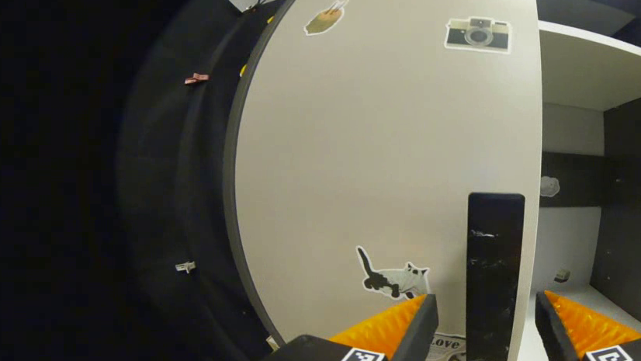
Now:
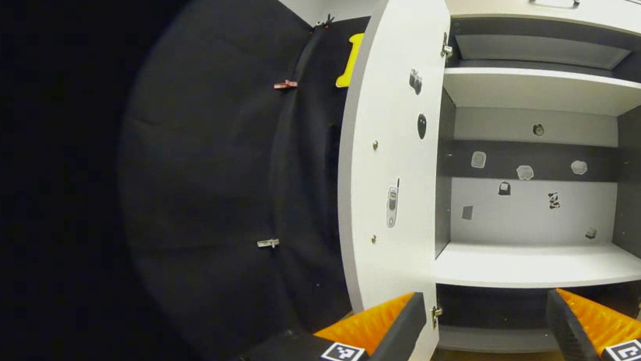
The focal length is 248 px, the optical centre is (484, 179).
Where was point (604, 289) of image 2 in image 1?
hidden
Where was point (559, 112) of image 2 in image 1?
hidden
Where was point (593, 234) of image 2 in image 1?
[565, 276]
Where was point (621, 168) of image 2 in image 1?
[609, 188]
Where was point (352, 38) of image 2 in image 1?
[269, 20]
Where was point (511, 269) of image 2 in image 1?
hidden
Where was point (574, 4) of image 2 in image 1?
out of view
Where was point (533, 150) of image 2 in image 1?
hidden
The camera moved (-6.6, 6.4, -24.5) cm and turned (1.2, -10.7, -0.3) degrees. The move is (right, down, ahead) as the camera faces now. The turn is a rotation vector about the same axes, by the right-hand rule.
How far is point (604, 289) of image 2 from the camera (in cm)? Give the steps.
Match in image 1: hidden, so can't triangulate
Depth ≈ 64.4 cm
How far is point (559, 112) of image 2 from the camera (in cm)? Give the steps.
Match in image 1: hidden, so can't triangulate
Depth ≈ 69.8 cm
